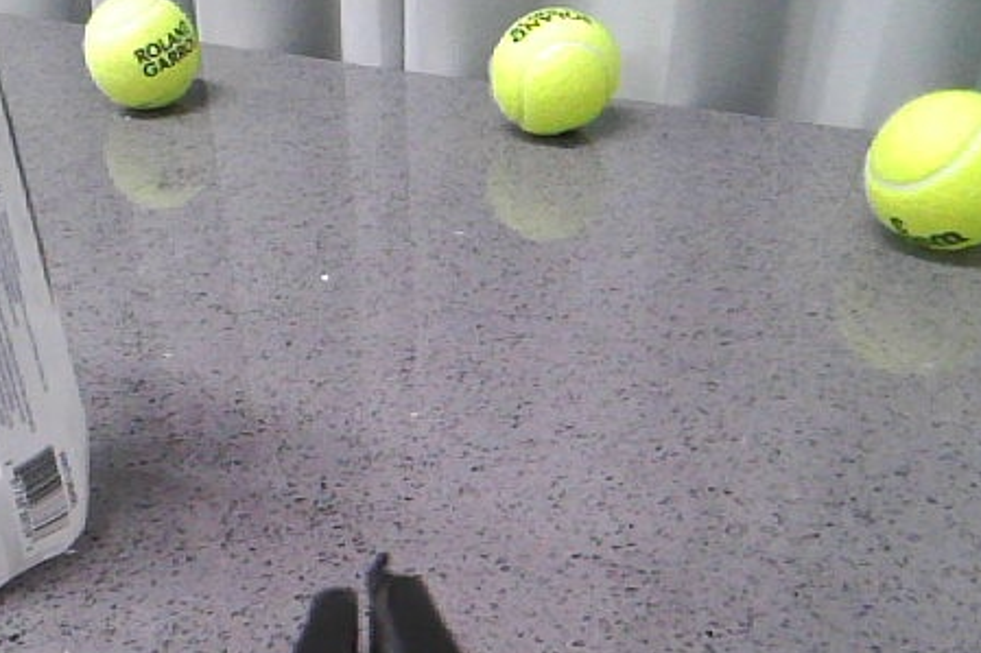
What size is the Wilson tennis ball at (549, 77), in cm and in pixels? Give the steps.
Real size ≈ 6.5 cm
Endpoints: (519, 123), (589, 18)
Size in pixels = √((589 - 519)² + (123 - 18)²) = 126 px
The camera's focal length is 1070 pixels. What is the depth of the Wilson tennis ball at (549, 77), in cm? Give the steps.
Depth = focal length · real size / size in pixels = 1070 · 6.5 / 126 = 55.2 cm
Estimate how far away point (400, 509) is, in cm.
35.1
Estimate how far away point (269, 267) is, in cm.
49.4
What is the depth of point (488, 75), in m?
0.69
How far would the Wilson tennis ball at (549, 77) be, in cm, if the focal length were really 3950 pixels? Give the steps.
Depth = focal length · real size / size in pixels = 3950 · 6.5 / 126 = 203.8 cm
